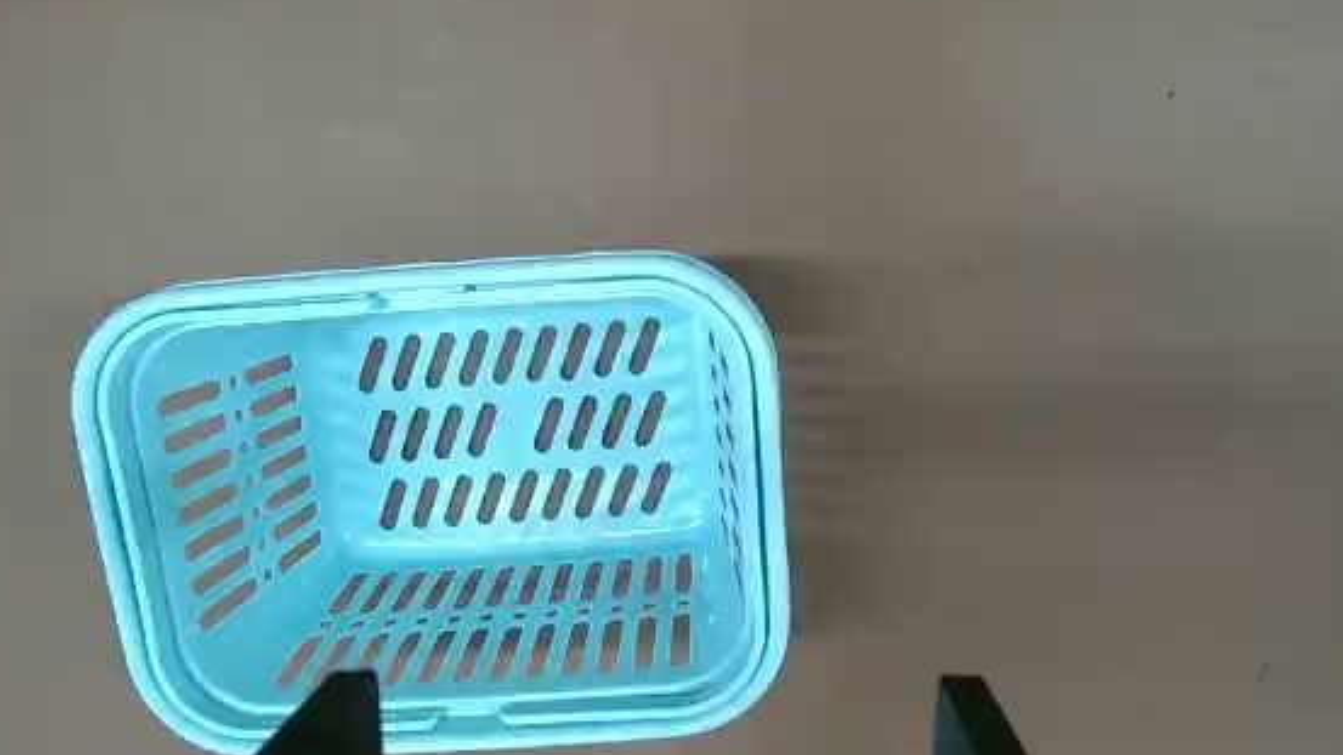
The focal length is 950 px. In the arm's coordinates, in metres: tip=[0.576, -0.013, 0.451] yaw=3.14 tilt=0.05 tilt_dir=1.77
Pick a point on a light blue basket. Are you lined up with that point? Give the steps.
Light blue basket: at (418, 282)
Spot straight below the gripper: (703, 347)
Gap right in the picture ≈ -0.124 m
Gap up in the picture ≈ 0.049 m
Picture right, in the arm's axes = (cos(yaw), sin(yaw)) = (cos(3.14), sin(3.14)) = (-1.000, 0.002)
Picture up, in the arm's axes = (-sin(yaw), cos(yaw)) = (-0.002, -1.000)
Move = gap right × picture right + gap up × picture up = -0.124 × (-1.000, 0.002) + 0.049 × (-0.002, -1.000) = (0.124, -0.049) m
Target = tip + move = (0.576, -0.013) + (0.124, -0.049) = (0.700, -0.062) m
Length of the move = √(0.124² + (-0.049)²) = 0.133 m
Lined up (within 0.02 m)? 0.133 ≥ 0.02, so no
